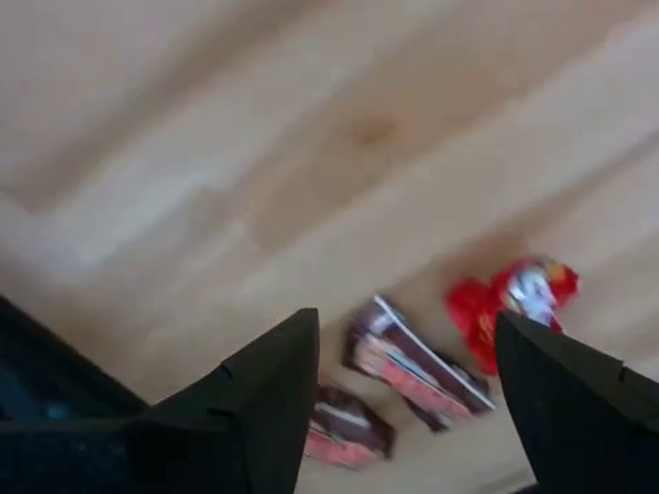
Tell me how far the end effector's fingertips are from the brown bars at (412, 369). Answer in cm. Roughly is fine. I'd put it at 11 cm.
